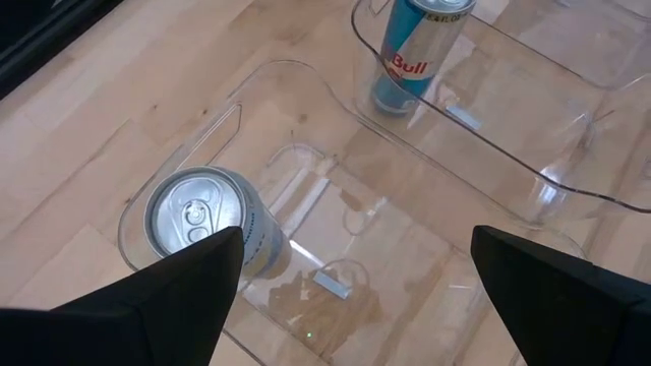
Prompt: depth of the spot at (269, 225)
Response: 21.6 cm

Prompt: Give me the depth of the silver can located at (203, 220).
Response: 17.9 cm

Prompt: How far do you reckon the silver can located at (203, 220) is from the spot at (99, 193)?
Response: 19.4 cm

Prompt: Does the gap between the lens and the spot at (436, 332) exceed 20 cm? Answer yes or no.
Response: yes

Prompt: From where this photo was taken, how far away is the spot at (507, 120)?
Response: 34.6 cm

Prompt: What's the camera depth reading for the spot at (184, 95)?
Response: 33.7 cm

Prompt: Camera distance of the spot at (99, 193)?
Response: 30.6 cm

Prompt: please estimate depth for the spot at (292, 81)
Response: 34.7 cm

